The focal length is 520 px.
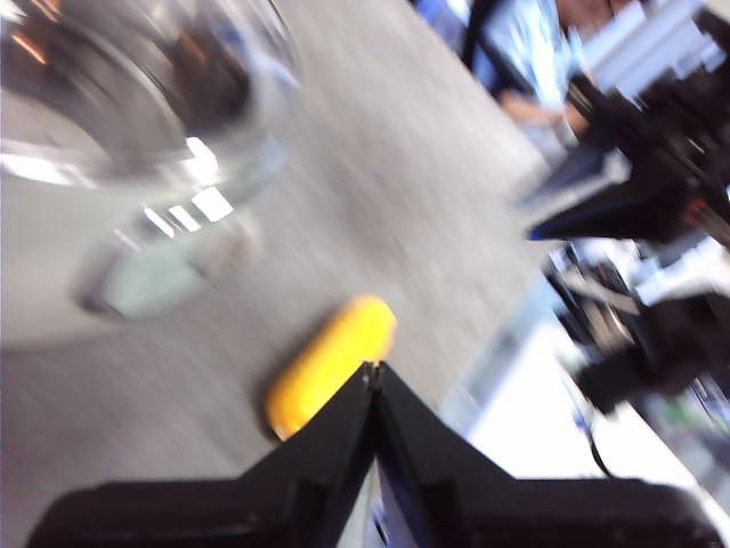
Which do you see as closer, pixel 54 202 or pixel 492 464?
pixel 492 464

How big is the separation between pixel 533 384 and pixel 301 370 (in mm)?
264

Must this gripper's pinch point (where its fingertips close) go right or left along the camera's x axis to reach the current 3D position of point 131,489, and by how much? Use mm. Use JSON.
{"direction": "left", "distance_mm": 26}

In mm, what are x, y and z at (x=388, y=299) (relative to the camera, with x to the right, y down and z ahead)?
(12, 21, 433)

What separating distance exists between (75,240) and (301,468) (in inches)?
5.34

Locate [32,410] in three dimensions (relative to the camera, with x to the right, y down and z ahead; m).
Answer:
(-0.155, 0.062, 0.236)

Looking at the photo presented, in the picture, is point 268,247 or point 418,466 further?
point 268,247

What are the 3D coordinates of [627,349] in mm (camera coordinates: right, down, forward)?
(243, 72, 498)

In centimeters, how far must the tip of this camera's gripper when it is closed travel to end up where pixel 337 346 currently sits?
20.3

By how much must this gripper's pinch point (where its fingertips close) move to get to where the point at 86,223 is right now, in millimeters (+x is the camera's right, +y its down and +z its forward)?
(-95, -44, 39)

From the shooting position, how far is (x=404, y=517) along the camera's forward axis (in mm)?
86

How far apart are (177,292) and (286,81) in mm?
125

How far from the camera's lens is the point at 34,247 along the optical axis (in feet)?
0.551

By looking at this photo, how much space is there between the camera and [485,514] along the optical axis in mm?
52

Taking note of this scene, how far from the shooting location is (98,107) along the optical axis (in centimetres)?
32.0

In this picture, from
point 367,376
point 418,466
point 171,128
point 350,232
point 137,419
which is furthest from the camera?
point 350,232

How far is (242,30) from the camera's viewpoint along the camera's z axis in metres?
0.286

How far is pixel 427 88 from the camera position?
0.741m

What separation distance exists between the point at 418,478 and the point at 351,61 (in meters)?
0.641

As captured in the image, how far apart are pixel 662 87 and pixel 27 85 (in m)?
0.385

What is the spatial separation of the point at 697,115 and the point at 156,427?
343mm

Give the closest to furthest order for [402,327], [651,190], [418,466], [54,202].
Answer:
[418,466]
[54,202]
[651,190]
[402,327]

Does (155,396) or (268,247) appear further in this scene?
(268,247)

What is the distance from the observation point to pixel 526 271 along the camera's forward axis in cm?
60.8

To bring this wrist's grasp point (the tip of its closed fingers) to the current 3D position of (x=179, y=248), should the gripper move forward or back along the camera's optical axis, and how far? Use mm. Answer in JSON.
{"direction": "forward", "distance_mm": 86}

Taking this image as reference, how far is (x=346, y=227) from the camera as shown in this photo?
17.84 inches

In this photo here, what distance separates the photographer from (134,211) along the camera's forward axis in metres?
0.182
